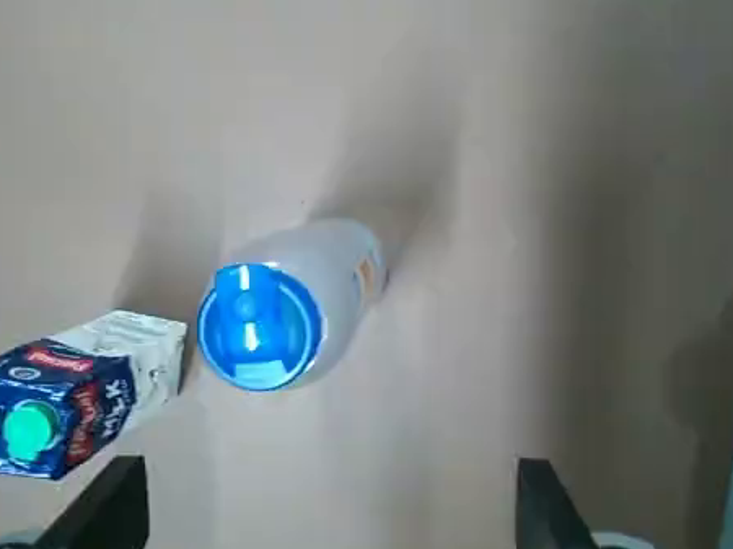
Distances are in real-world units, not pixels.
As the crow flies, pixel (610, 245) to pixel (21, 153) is 530 mm.
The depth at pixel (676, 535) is 556 mm.
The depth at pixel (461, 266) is 545 mm.
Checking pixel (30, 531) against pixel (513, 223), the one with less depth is pixel (513, 223).
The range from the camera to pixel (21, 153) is 577 mm.
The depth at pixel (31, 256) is 590 mm.
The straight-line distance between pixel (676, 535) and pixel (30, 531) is 616 mm.
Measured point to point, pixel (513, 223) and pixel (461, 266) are 57 mm apart.
